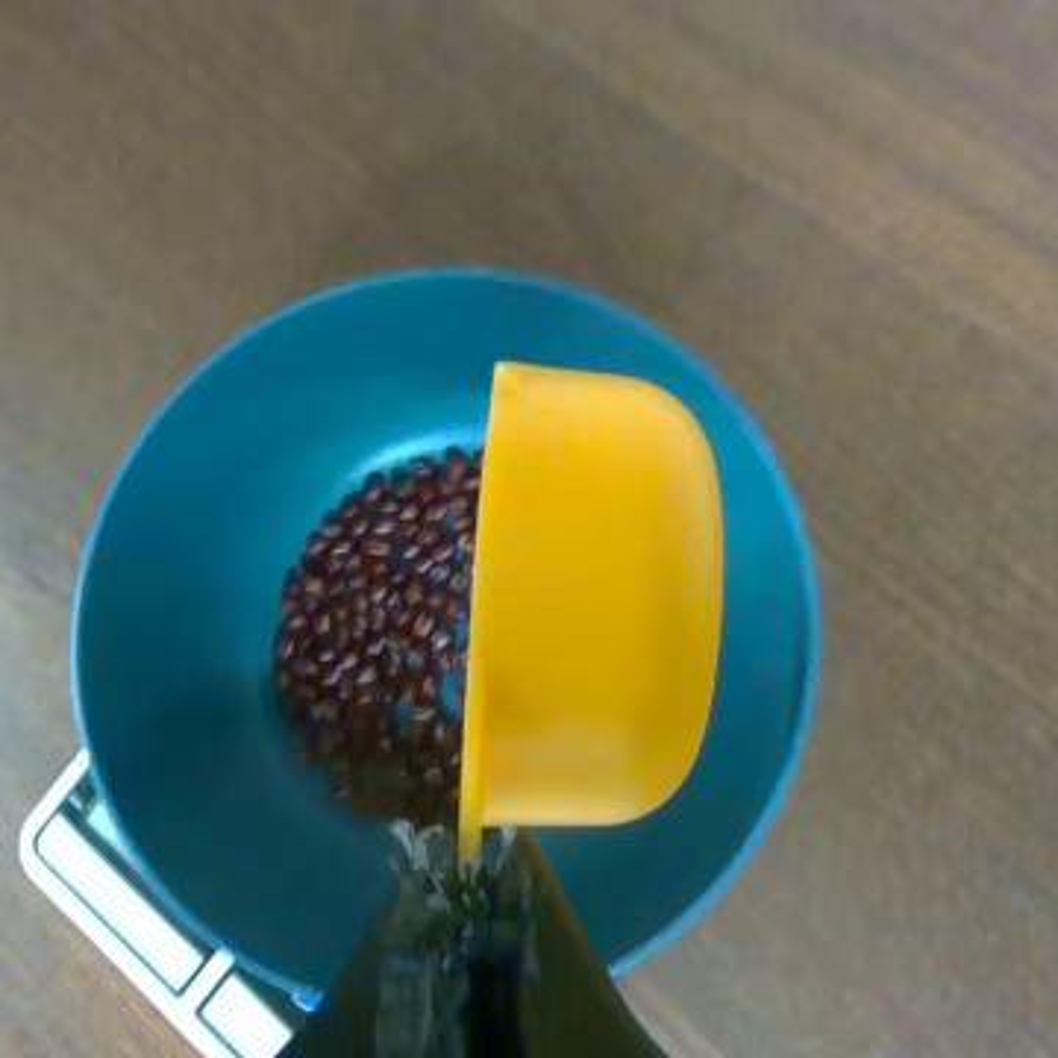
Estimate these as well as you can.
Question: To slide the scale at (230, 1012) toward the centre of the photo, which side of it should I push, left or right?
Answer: left

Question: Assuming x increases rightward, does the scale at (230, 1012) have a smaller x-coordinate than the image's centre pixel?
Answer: yes

